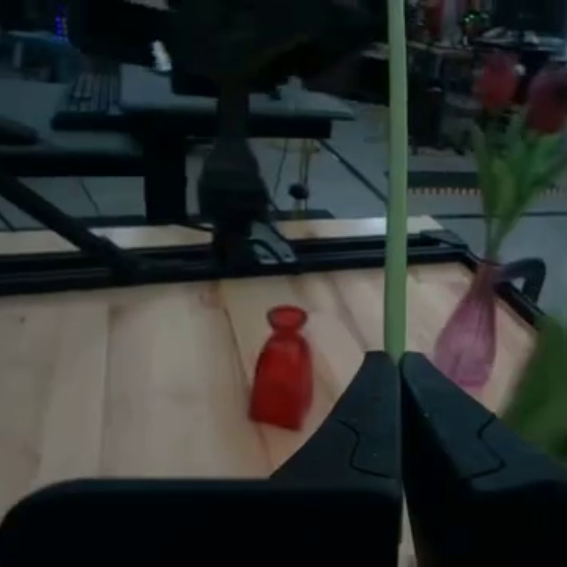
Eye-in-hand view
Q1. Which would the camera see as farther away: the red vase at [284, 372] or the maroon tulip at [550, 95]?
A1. the red vase

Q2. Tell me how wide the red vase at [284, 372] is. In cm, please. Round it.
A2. 5cm

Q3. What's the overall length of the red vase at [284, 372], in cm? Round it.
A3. 11cm

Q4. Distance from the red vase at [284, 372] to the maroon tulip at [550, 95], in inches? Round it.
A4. 12in

